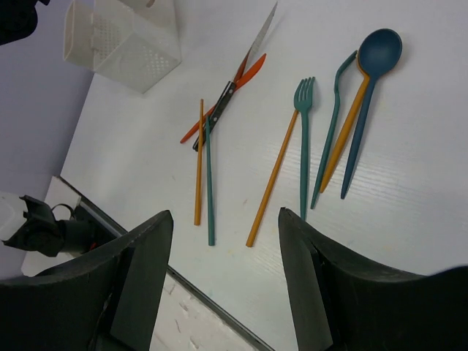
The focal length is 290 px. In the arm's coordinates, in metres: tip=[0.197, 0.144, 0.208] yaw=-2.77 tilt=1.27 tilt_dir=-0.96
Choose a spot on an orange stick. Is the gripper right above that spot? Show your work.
Orange stick: pixel (252, 235)
Where the gripper would land: (344, 241)
Error right in the picture ≈ -0.110 m
Error up in the picture ≈ 0.014 m
Picture right, in the arm's axes = (cos(yaw), sin(yaw)) = (cos(-2.77), sin(-2.77)) = (-0.932, -0.363)
Picture up, in the arm's axes = (-sin(yaw), cos(yaw)) = (0.363, -0.932)
Move = error right × picture right + error up × picture up = -0.110 × (-0.932, -0.363) + 0.014 × (0.363, -0.932) = (0.108, 0.027) m
Goal = tip + move = (0.197, 0.144) + (0.108, 0.027) = (0.305, 0.171) m
Length of the move = √(0.108² + 0.027²) = 0.111 m
Lined up (within 0.02 m)? 0.111 ≥ 0.02, so no
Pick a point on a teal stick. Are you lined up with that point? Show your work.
Teal stick: pixel (327, 146)
Where the gripper would land: (344, 241)
Error right in the picture ≈ -0.003 m
Error up in the picture ≈ 0.101 m
Picture right, in the arm's axes = (cos(yaw), sin(yaw)) = (cos(-2.77), sin(-2.77)) = (-0.932, -0.363)
Picture up, in the arm's axes = (-sin(yaw), cos(yaw)) = (0.363, -0.932)
Move = error right × picture right + error up × picture up = -0.003 × (-0.932, -0.363) + 0.101 × (0.363, -0.932) = (0.039, -0.093) m
Goal = tip + move = (0.197, 0.144) + (0.039, -0.093) = (0.236, 0.051) m
Length of the move = √(0.039² + (-0.093)²) = 0.101 m
Lined up (within 0.02 m)? 0.101 ≥ 0.02, so no
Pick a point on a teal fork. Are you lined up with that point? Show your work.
Teal fork: pixel (303, 96)
Where the gripper would land: (344, 241)
Error right in the picture ≈ -0.021 m
Error up in the picture ≈ 0.166 m
Picture right, in the arm's axes = (cos(yaw), sin(yaw)) = (cos(-2.77), sin(-2.77)) = (-0.932, -0.363)
Picture up, in the arm's axes = (-sin(yaw), cos(yaw)) = (0.363, -0.932)
Move = error right × picture right + error up × picture up = -0.021 × (-0.932, -0.363) + 0.166 × (0.363, -0.932) = (0.080, -0.147) m
Goal = tip + move = (0.197, 0.144) + (0.080, -0.147) = (0.277, -0.003) m
Length of the move = √(0.080² + (-0.147)²) = 0.167 m
Lined up (within 0.02 m)? 0.167 ≥ 0.02, so no
